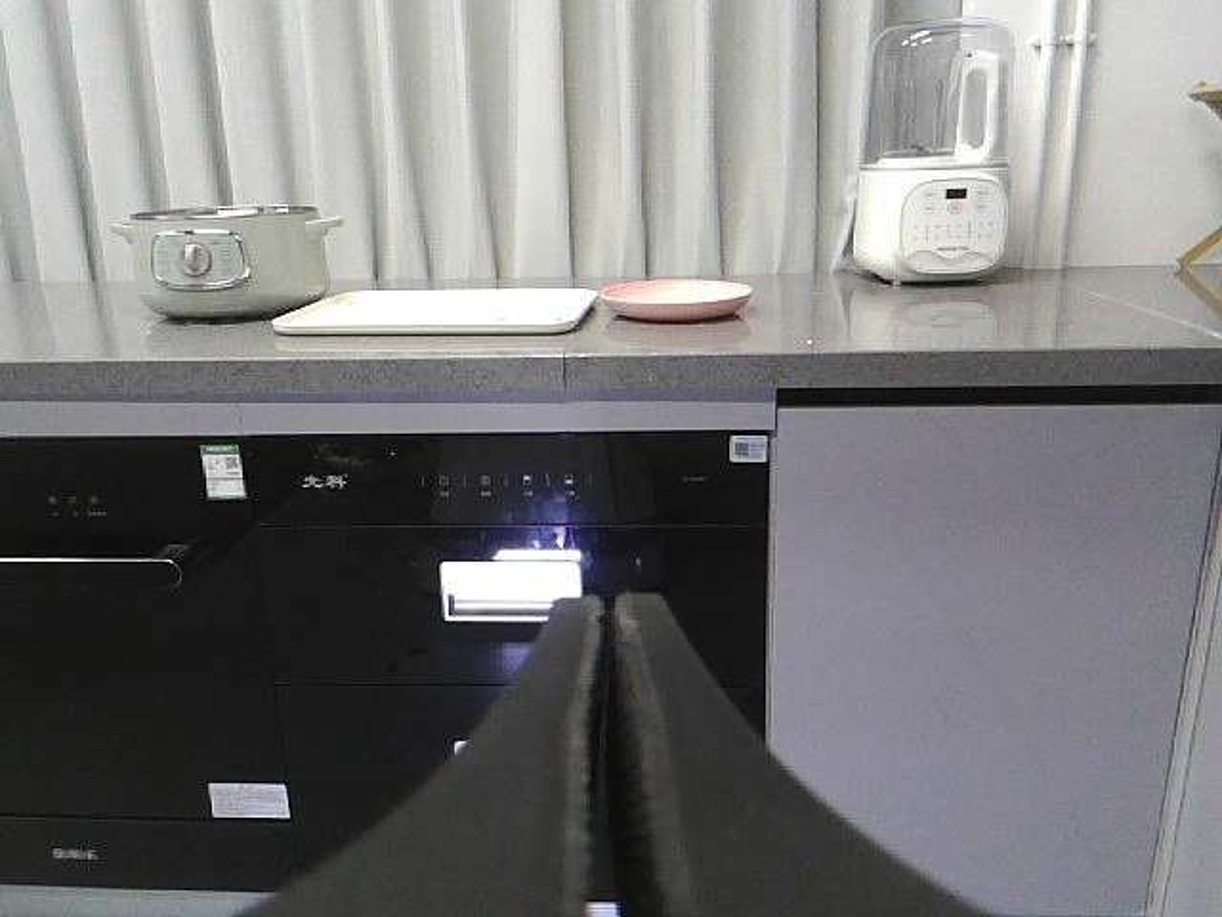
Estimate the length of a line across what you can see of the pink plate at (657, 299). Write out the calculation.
Actual size ≈ 18.4 cm
Endpoints: (602, 299), (747, 299)
Size in pixels = 747 − 602 = 145 px
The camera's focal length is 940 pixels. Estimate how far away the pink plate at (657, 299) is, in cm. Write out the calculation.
Distance from the camera = focal length × actual size / size in pixels = 940 × 18.4 / 145 = 119.3 cm
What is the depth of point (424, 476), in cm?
107.3
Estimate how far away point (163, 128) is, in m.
1.604
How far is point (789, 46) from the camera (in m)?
1.493
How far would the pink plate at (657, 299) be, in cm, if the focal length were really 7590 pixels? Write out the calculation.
Distance from the camera = focal length × actual size / size in pixels = 7590 × 18.4 / 145 = 963.1 cm
